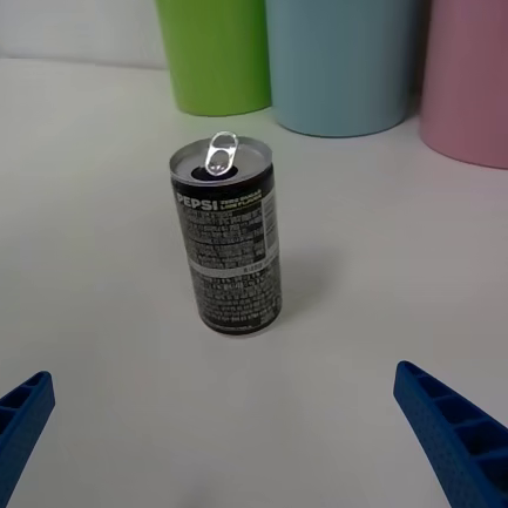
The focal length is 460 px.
The can at (x=225, y=197) measures 4.9 cm across.
From the viewpoint of this photo, the can at (x=225, y=197) is 21.5 cm away.
The object referred to as the can at (x=225, y=197) is roughly 11.3 cm long.
Going straight from the can at (x=225, y=197) to the pink bin at (x=466, y=88) covers 27.2 cm.
